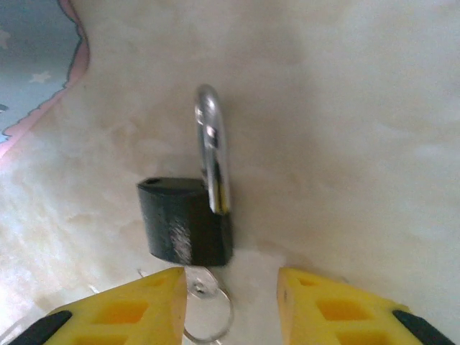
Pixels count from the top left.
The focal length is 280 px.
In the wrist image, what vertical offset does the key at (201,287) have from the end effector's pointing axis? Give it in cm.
2.1 centimetres down

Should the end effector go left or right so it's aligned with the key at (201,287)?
left

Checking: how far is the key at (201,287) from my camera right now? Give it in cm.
about 11.8 centimetres

